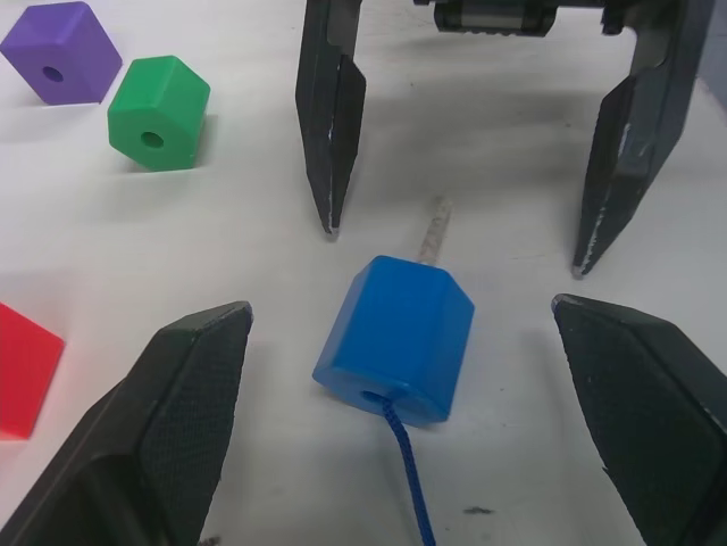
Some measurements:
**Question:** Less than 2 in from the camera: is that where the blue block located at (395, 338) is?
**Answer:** nope

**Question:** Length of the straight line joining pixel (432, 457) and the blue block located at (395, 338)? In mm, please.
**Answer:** 33 mm

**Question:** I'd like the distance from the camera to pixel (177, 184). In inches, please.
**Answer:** 7 in

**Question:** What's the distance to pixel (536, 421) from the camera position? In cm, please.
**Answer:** 11 cm

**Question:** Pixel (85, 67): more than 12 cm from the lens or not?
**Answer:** yep

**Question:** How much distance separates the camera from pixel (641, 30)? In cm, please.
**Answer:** 12 cm

